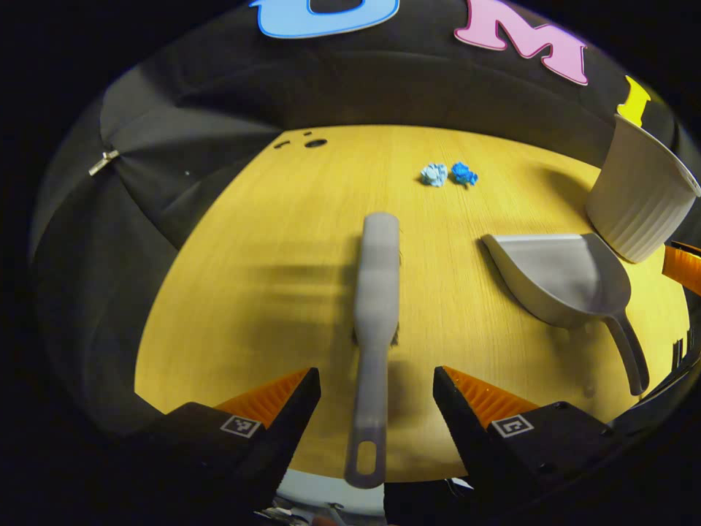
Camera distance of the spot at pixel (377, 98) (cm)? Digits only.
39
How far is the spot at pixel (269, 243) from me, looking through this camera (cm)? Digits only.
28
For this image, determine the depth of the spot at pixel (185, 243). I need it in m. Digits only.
0.30
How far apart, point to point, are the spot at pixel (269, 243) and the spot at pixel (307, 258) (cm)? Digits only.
6
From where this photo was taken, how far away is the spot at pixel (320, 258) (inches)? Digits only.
10
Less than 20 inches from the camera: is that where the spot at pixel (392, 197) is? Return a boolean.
true
